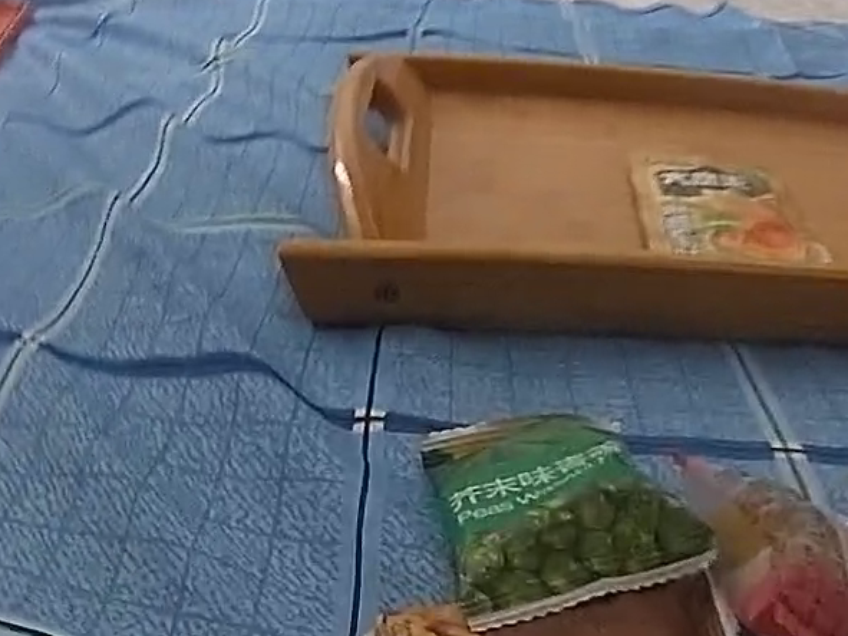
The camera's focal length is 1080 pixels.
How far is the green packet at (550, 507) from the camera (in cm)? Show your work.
True span ≈ 4.4 cm
Opposite edges: (446, 535), (651, 481)
Span in the image = sqrt((651 - 446)^2 + (535 - 481)^2) = 212 px
Depth = focal length * true span / span in the image = 1080 * 4.4 / 212 = 22.4 cm
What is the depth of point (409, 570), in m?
0.224
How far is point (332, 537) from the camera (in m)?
0.231
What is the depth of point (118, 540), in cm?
22.1
